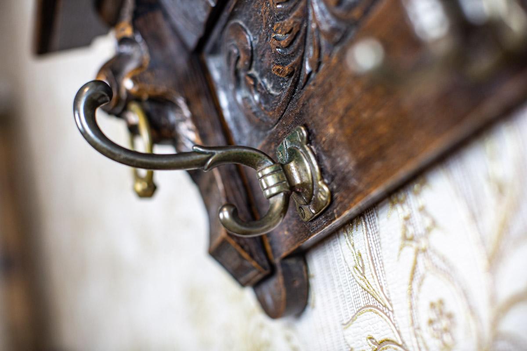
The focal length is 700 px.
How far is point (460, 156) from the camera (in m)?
0.285
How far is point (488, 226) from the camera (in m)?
0.278
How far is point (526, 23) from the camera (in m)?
0.249
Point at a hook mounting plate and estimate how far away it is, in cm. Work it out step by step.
Location: (303, 174)
Edges: (290, 133), (316, 216)
Apparent size = sqrt((316 - 290)^2 + (216 - 133)^2) = 87 px
True size ≈ 4.2 cm
Distance from the camera = focal length * true size / apparent size = 700 * 4.2 / 87 = 33.8 cm
